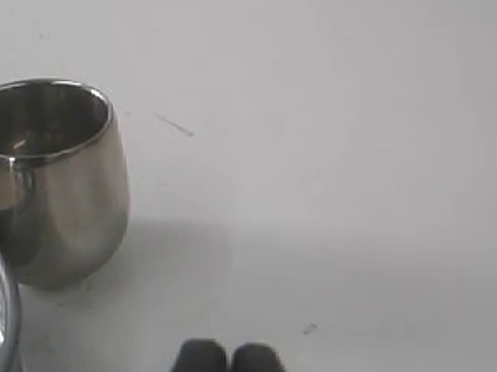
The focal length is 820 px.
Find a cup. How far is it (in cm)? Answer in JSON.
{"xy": [40, 168], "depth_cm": 34.1}
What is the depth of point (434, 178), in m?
0.469
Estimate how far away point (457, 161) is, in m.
0.482
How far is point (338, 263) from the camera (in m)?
0.411
